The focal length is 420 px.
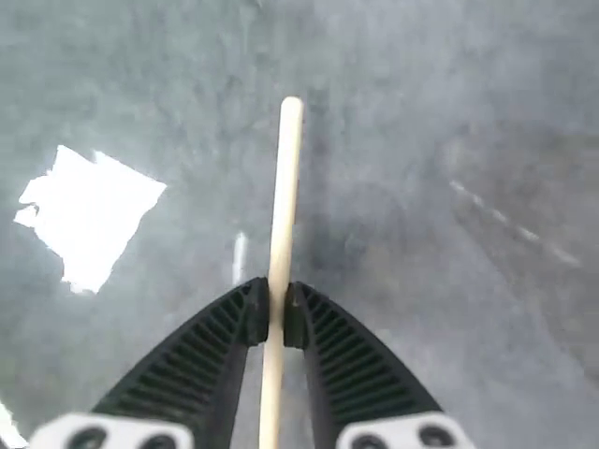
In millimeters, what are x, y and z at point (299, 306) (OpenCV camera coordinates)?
(-2, 22, 116)

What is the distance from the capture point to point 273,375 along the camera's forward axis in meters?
0.13

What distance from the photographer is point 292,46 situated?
120 mm

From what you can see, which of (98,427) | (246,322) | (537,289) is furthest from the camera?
(537,289)

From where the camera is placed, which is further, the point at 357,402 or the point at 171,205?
the point at 171,205

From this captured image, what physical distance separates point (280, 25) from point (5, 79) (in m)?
0.08

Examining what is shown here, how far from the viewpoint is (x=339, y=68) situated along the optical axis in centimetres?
12.1

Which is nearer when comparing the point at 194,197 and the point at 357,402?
the point at 357,402

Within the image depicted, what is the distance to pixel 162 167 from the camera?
130 mm

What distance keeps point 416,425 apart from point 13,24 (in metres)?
0.14

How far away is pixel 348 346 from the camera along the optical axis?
0.332 feet

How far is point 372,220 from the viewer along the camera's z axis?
13.3 centimetres

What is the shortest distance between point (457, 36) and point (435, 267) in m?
0.07

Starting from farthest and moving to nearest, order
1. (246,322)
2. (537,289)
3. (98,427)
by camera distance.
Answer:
(537,289)
(246,322)
(98,427)

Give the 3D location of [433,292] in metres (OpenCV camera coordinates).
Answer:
(0.041, 0.022, 0.138)

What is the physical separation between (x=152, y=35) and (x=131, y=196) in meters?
0.05

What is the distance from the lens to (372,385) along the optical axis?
0.09 m

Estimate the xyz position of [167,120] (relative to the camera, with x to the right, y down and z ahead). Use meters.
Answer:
(-0.042, -0.031, 0.126)

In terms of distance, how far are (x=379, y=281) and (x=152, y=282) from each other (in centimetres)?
7.5

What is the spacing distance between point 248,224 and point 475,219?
0.234 ft

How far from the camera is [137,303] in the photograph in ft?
0.46

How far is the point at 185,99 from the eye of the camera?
0.12m

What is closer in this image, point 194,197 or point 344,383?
point 344,383
